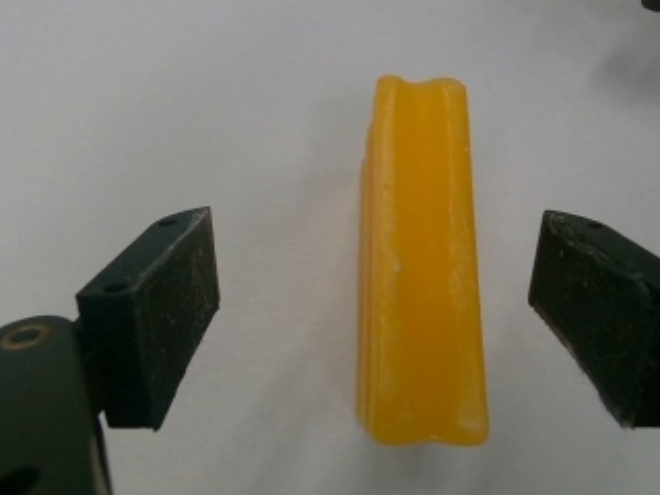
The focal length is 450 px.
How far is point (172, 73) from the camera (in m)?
0.213
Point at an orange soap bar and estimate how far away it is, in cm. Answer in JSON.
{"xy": [421, 397], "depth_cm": 11.2}
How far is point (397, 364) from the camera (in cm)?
11.4
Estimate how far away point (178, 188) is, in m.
0.196
